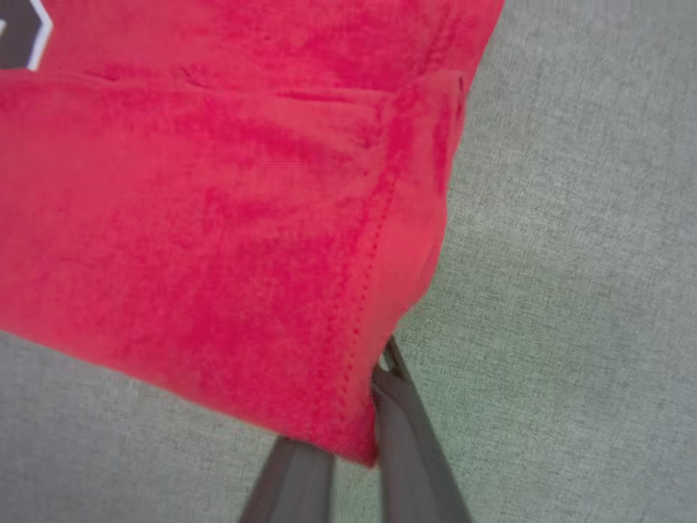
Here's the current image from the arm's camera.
### the depth at the point at (16, 99)?
4.5 in.

### Let me know the depth of the point at (64, 381).
4.9 in.

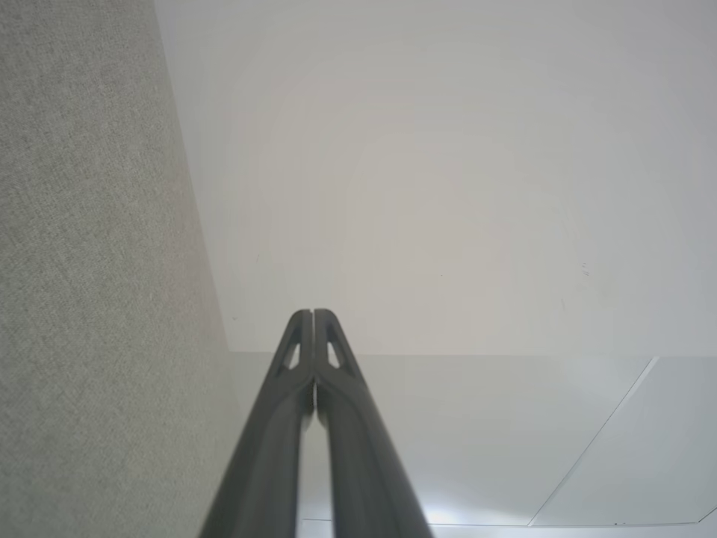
### the depth at the point at (1, 489)?
5.1 in.

### Let me know the depth of the point at (91, 237).
7.1 in.

